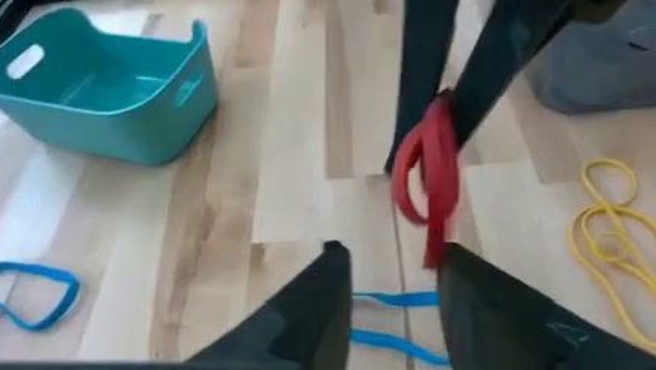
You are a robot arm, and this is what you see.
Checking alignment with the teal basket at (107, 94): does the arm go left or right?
Left
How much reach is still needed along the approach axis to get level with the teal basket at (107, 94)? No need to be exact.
About 295 millimeters
